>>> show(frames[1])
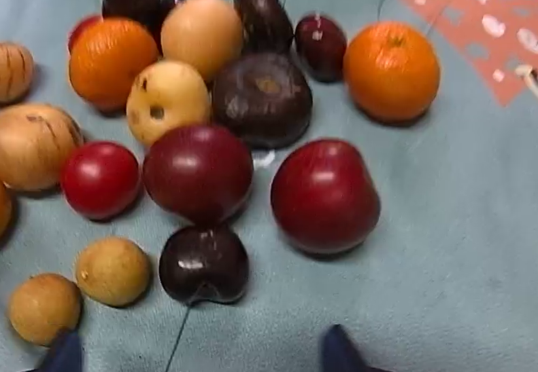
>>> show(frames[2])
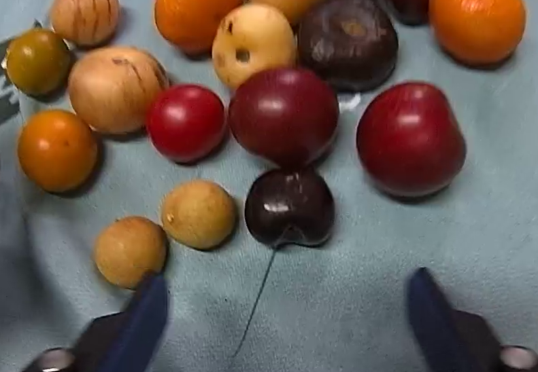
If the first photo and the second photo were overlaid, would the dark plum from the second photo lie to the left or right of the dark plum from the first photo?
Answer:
Right
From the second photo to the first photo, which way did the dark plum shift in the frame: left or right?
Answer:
Left
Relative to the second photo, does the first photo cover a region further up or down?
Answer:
Up
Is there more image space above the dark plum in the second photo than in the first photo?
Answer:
No
